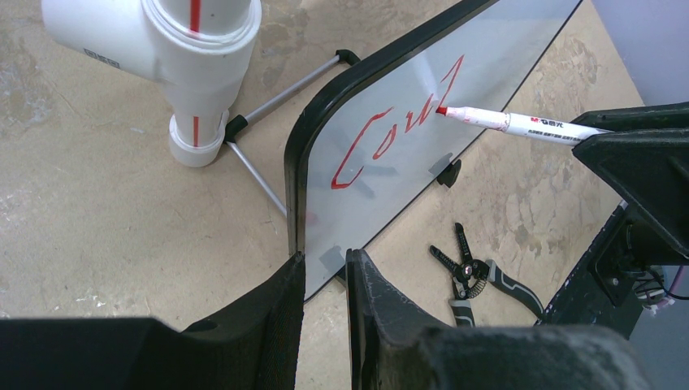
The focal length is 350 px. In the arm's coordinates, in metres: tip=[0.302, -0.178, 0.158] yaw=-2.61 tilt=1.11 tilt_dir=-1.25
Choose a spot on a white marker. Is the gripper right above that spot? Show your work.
White marker: at (528, 123)
Going straight down, the gripper lands at: (267, 265)
Error right in the image ≈ 0.082 m
Error up in the image ≈ 0.061 m
Image right, in the arm's axes = (cos(yaw), sin(yaw)) = (cos(-2.61), sin(-2.61)) = (-0.862, -0.507)
Image up, in the arm's axes = (-sin(yaw), cos(yaw)) = (0.507, -0.862)
Move = error right × image right + error up × image up = 0.082 × (-0.862, -0.507) + 0.061 × (0.507, -0.862) = (-0.040, -0.094) m
Goal = tip + move = (0.302, -0.178) + (-0.040, -0.094) = (0.262, -0.272) m
Length of the move = √((-0.040)² + (-0.094)²) = 0.102 m
Lined up (within 0.02 m)? 0.102 ≥ 0.02, so no
